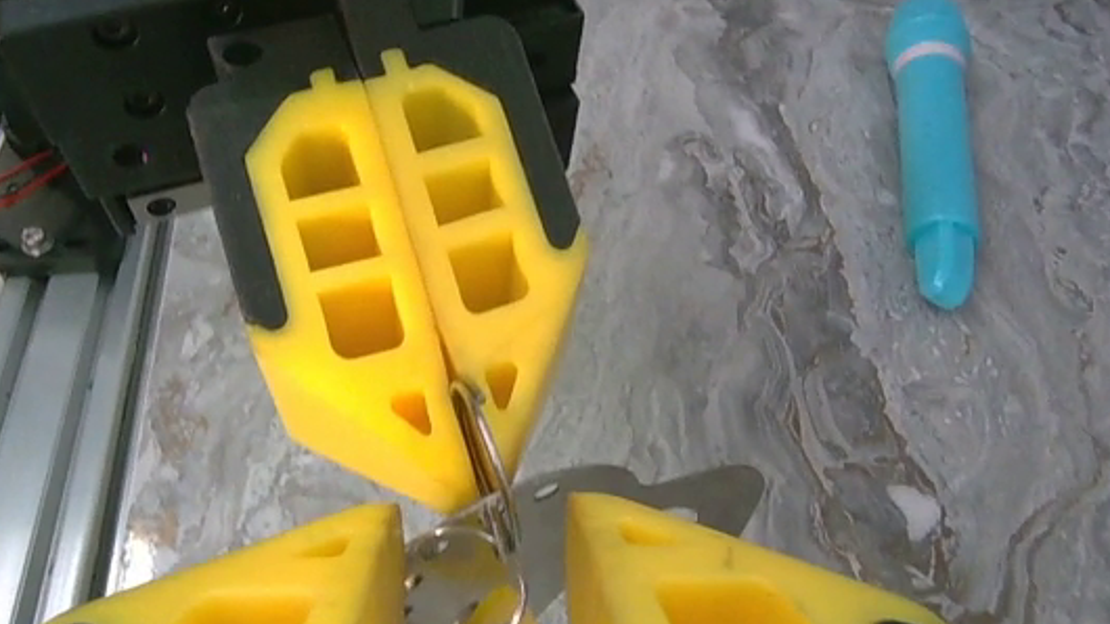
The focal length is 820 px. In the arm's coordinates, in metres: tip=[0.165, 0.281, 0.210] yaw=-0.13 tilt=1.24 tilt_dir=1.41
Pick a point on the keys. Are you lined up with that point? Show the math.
Keys: at (459, 581)
Going straight down, the gripper lands at: (475, 614)
Error right in the image ≈ -0.003 m
Error up in the image ≈ 0.004 m
Image right, in the arm's axes = (cos(yaw), sin(yaw)) = (cos(-0.13), sin(-0.13)) = (0.992, -0.130)
Image up, in the arm's axes = (-sin(yaw), cos(yaw)) = (0.130, 0.992)
Move = error right × image right + error up × image up = -0.003 × (0.992, -0.130) + 0.004 × (0.130, 0.992) = (-0.002, 0.004) m
New position = tip + move = (0.165, 0.281) + (-0.002, 0.004) = (0.163, 0.285) m
Length of the move = √((-0.002)² + 0.004²) = 0.004 m
Lined up (within 0.02 m)? 0.004 < 0.02, so yes
